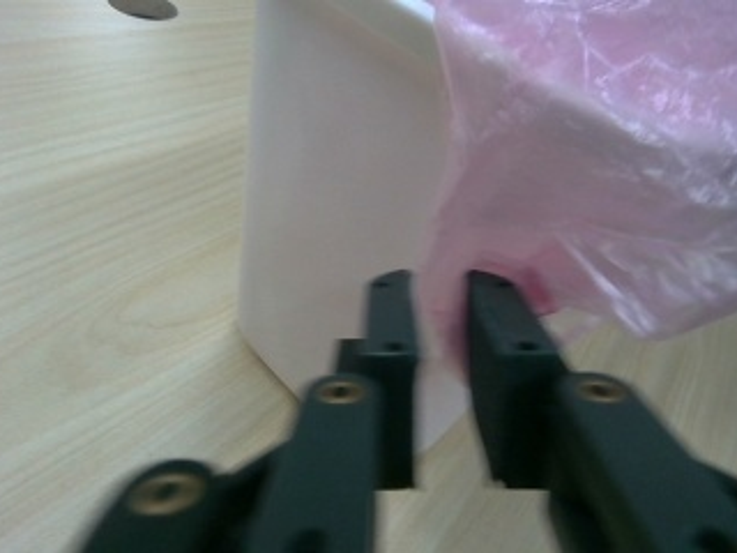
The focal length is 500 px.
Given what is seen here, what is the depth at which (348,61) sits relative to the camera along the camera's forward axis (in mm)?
123

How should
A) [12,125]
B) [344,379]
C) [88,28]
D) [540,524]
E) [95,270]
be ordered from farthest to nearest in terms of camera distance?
1. [88,28]
2. [12,125]
3. [95,270]
4. [540,524]
5. [344,379]

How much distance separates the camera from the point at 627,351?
283mm

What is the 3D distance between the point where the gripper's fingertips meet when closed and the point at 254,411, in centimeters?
11.5

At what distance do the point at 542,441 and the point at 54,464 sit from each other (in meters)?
0.163

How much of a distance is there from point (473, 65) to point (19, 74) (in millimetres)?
324

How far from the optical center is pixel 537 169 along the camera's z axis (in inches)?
3.33

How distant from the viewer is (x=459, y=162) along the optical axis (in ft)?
0.293

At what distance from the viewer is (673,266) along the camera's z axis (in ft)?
0.290

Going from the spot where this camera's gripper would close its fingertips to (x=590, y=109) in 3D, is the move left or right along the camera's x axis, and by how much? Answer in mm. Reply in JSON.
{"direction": "right", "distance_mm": 18}

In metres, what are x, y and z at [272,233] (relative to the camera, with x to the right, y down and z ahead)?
(-0.032, -0.014, 0.171)

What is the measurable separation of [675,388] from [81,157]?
1.143 feet

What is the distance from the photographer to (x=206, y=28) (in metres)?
0.410

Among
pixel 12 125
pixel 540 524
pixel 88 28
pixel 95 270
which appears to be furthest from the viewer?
pixel 88 28

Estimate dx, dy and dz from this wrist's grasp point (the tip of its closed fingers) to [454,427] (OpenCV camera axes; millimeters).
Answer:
(22, 59, 105)

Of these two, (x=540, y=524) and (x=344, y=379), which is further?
(x=540, y=524)

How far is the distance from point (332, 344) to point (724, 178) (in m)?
0.123

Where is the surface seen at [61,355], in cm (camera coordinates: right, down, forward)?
(-11.5, 3.0, 19.4)

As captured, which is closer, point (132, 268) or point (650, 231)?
point (650, 231)

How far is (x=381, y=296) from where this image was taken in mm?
97

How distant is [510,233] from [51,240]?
0.703 ft

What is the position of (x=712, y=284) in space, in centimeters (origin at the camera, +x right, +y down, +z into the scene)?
(6.5, 0.2, 8.9)

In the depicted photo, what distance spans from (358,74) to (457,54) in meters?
0.046

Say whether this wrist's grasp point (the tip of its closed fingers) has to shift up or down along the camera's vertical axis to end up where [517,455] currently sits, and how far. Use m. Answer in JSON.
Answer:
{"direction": "down", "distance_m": 0.021}

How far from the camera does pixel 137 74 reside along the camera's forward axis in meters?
0.338

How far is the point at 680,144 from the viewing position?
3.66 inches

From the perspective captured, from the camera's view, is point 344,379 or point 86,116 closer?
point 344,379
